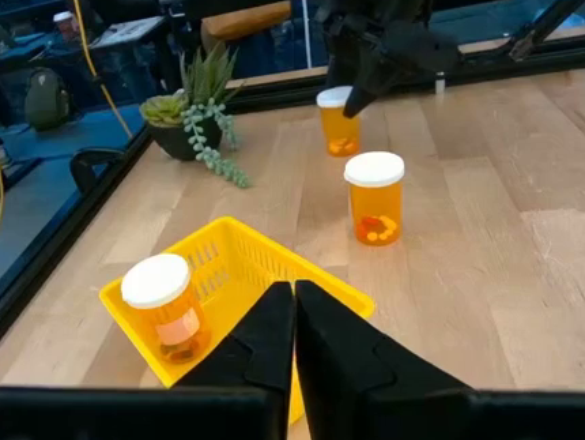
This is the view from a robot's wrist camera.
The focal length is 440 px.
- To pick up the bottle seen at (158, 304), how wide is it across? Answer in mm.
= 37
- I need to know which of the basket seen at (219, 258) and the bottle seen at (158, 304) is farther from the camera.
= basket
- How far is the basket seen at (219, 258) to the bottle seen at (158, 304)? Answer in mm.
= 88
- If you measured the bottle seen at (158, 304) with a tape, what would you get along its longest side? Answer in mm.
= 74
